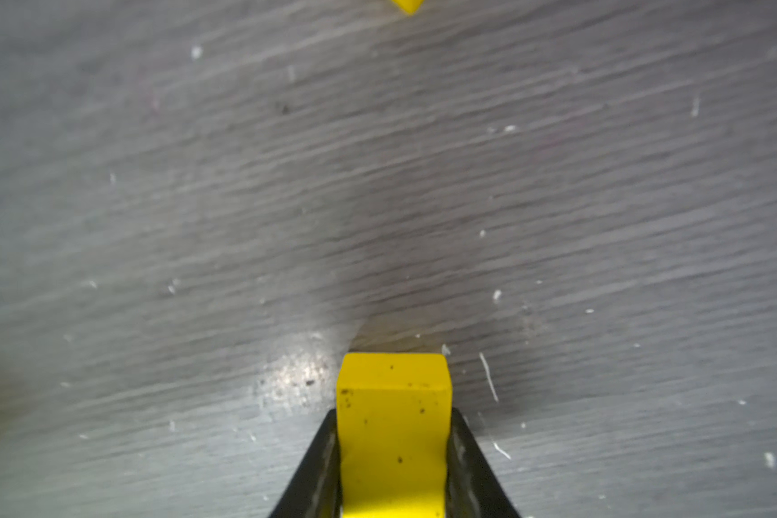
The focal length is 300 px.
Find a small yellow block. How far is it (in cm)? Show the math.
Position in the image: (392, 387)
Opposite edges: (338, 435), (448, 435)
Apparent size = 448 - 338 = 110 px
True size ~ 2.8 cm
Distance from the camera = focal length * true size / apparent size = 300 * 2.8 / 110 = 7.6 cm
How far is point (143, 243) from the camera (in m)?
0.086
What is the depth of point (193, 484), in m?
0.107
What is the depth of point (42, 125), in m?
0.079
